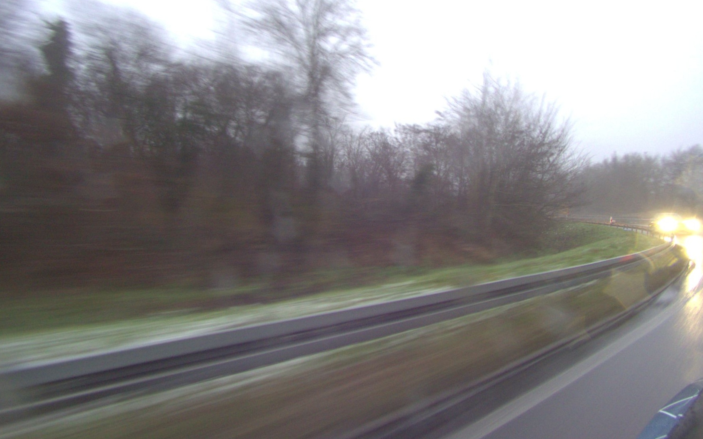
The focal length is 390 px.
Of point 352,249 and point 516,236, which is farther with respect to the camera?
point 516,236

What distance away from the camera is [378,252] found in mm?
14212

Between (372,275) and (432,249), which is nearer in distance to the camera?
(372,275)

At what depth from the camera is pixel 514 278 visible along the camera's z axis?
7.61 m

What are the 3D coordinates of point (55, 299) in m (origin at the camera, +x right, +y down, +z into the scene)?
(-5.89, 1.53, 7.94)

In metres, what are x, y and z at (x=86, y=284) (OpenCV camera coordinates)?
(-5.62, 1.32, 8.45)

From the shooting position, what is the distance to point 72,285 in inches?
324

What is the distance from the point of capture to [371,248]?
14378 millimetres

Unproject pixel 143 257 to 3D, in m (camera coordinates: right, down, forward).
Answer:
(-4.85, 0.85, 9.27)

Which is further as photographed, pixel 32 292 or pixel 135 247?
pixel 135 247

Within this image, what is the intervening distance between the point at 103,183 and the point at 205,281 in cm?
404

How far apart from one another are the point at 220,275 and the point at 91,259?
2789 mm

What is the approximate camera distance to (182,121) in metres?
14.9

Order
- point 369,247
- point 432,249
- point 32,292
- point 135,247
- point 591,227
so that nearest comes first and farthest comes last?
1. point 32,292
2. point 135,247
3. point 369,247
4. point 432,249
5. point 591,227

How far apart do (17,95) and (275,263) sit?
24.8 ft

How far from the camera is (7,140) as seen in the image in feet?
34.2

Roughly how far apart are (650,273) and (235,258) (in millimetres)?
10769

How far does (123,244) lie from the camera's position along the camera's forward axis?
968cm

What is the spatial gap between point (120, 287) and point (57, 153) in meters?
3.64

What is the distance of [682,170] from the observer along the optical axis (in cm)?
7640

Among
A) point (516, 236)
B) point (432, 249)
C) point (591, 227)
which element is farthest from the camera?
point (591, 227)

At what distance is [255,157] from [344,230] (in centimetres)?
520

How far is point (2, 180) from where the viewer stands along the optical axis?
9085 mm
